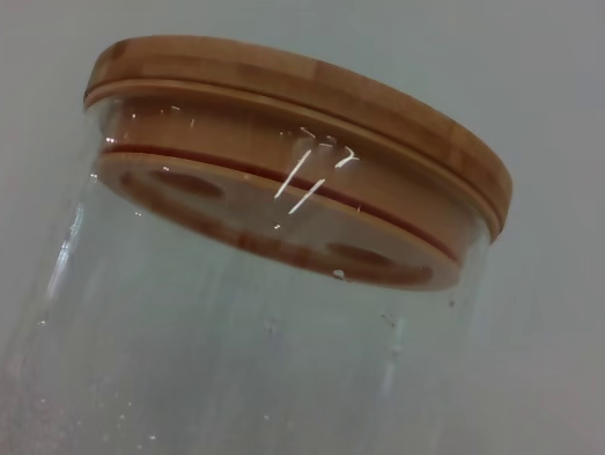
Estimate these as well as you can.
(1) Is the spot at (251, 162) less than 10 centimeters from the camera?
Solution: no
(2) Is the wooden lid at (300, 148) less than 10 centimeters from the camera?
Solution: no
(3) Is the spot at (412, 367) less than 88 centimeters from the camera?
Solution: yes
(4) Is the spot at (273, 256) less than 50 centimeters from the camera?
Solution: yes
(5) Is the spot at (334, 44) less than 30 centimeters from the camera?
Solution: no
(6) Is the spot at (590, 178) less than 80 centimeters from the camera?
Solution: yes
